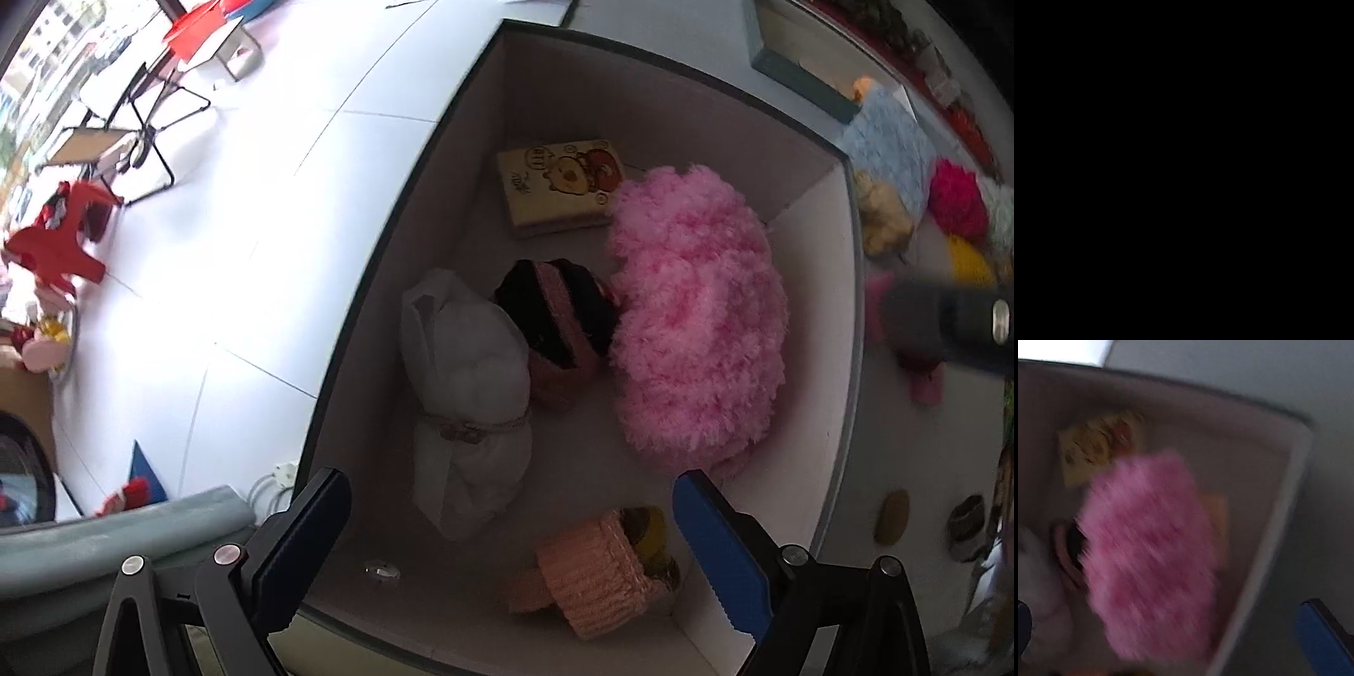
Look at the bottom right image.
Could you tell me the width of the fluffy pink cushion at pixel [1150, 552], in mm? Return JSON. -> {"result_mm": 82}
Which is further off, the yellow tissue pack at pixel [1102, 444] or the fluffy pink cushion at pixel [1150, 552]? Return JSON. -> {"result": "yellow tissue pack"}
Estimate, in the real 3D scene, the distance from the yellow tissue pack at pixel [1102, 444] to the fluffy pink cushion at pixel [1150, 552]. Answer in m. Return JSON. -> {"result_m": 0.120}
